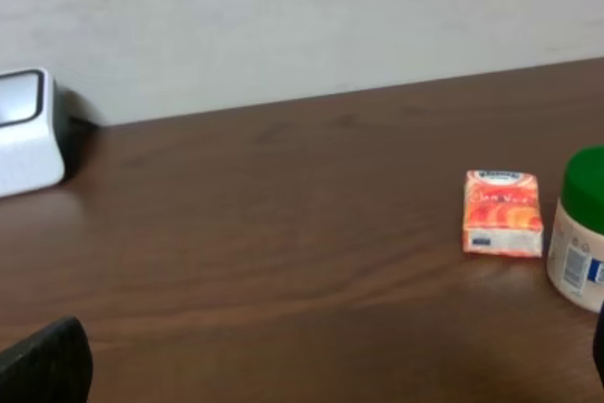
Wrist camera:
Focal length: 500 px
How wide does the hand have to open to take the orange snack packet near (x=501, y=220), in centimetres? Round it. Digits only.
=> 5
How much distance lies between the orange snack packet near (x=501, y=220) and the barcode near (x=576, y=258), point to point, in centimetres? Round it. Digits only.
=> 6
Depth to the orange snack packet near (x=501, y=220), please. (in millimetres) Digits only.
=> 340
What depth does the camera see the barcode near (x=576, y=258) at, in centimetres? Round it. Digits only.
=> 29
